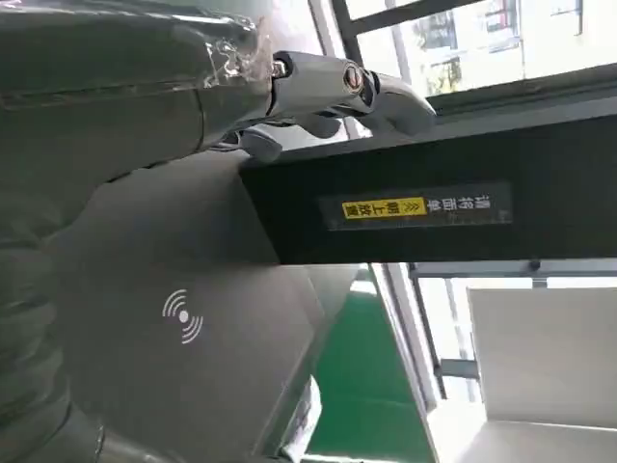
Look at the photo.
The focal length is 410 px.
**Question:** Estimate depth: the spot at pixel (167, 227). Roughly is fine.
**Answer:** Close to 40 centimetres.

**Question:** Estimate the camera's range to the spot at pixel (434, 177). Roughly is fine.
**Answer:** It's about 38 centimetres away.

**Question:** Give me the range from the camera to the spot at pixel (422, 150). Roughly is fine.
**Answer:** 37 centimetres from the camera.

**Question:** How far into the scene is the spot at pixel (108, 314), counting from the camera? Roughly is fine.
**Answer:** I'd say 33 centimetres.

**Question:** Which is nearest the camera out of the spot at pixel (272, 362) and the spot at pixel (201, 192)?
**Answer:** It looks like the spot at pixel (201, 192) is nearer.

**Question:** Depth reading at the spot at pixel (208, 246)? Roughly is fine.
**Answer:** Depth: 44 centimetres.

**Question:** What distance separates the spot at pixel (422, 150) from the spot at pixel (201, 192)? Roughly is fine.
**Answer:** Looks like 23 centimetres.

